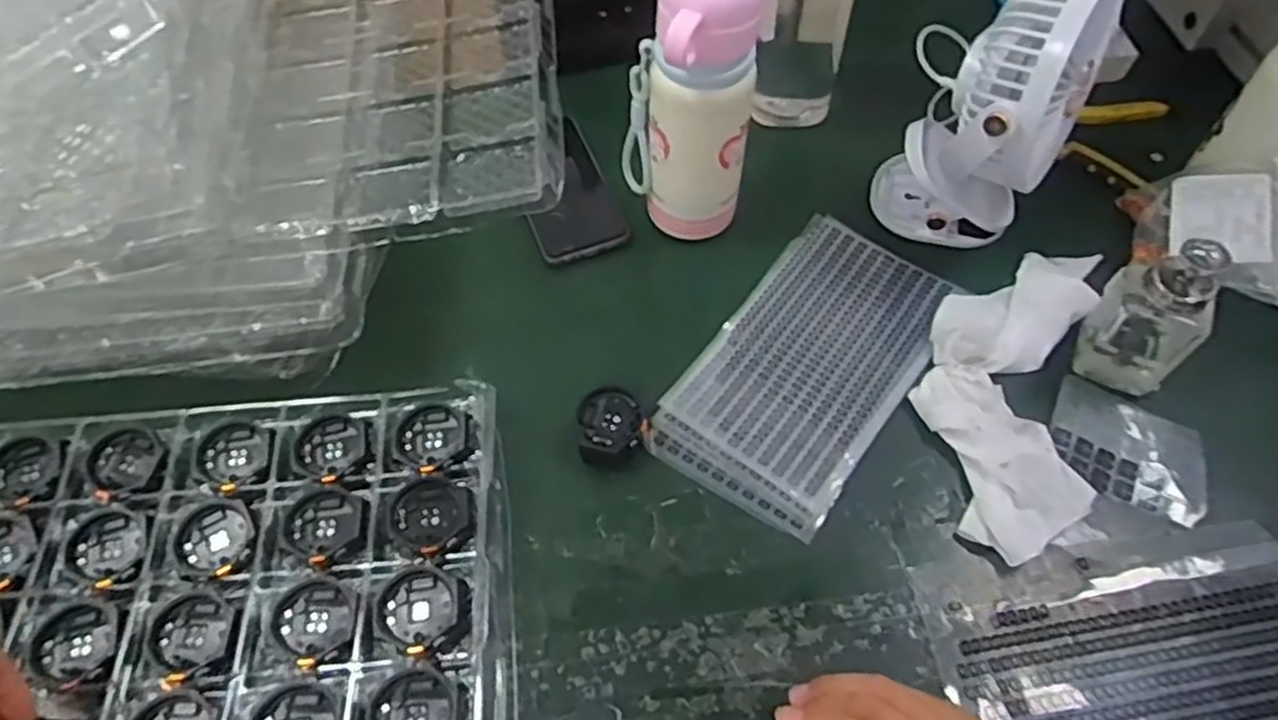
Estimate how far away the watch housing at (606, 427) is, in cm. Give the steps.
Opposite edges: (610, 386), (610, 468)
Physical span ≈ 5.7 cm
Apparent span = 468 - 386 = 82 px
Focal length ≈ 770 px
Depth = focal length × physical span / apparent span = 770 × 5.7 / 82 = 53.5 cm
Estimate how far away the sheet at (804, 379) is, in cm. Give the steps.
Opposite edges: (880, 245), (717, 494)
Physical span ≈ 21.9 cm
Apparent span = √((880 - 717)² + (494 - 245)²) = 298 px
Depth = focal length × physical span / apparent span = 770 × 21.9 / 298 = 56.6 cm
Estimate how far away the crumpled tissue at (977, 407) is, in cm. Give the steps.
Opposite edges: (1028, 252), (1018, 565)
Physical span ≈ 22.0 cm
Apparent span = √((1028 - 1018)² + (565 - 252)²) = 313 px
Depth = focal length × physical span / apparent span = 770 × 22.0 / 313 = 54.1 cm
